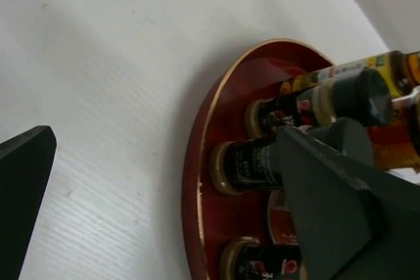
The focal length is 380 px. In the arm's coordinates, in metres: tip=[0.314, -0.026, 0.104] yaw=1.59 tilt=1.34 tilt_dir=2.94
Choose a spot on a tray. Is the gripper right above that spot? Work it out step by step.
Tray: pixel (199, 185)
Where the gripper would land: (60, 166)
Gap right in the picture ≈ 0.084 m
Gap up in the picture ≈ -0.006 m
Picture right, in the arm's axes = (cos(yaw), sin(yaw)) = (cos(1.59), sin(1.59)) = (-0.019, 1.000)
Picture up, in the arm's axes = (-sin(yaw), cos(yaw)) = (-1.000, -0.019)
Move = gap right × picture right + gap up × picture up = 0.084 × (-0.019, 1.000) + (-0.006) × (-1.000, -0.019) = (0.004, 0.084) m
Target = tip + move = (0.314, -0.026) + (0.004, 0.084) = (0.318, 0.058) m
Distance to move = √(0.004² + 0.084²) = 0.084 m
Lined up (within 0.02 m)? 0.084 ≥ 0.02, so no
